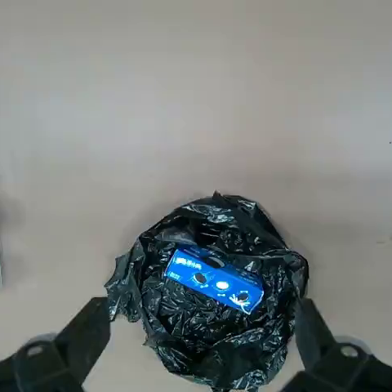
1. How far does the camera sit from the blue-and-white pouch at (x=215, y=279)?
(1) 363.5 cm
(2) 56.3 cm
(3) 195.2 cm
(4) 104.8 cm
2
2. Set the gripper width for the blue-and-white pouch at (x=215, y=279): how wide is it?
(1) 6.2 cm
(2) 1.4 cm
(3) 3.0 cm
1
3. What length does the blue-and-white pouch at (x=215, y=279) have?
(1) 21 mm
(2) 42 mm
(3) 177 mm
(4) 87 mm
3
